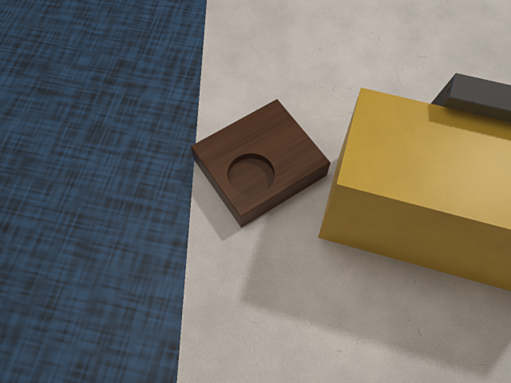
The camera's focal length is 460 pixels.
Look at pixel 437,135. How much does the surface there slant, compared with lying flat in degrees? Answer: 0
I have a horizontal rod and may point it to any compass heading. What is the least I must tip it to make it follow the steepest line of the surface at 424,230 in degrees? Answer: 90
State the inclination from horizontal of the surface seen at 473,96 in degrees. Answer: 18
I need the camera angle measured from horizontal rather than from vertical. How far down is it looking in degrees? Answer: 64
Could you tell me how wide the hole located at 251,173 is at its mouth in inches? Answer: 1.1
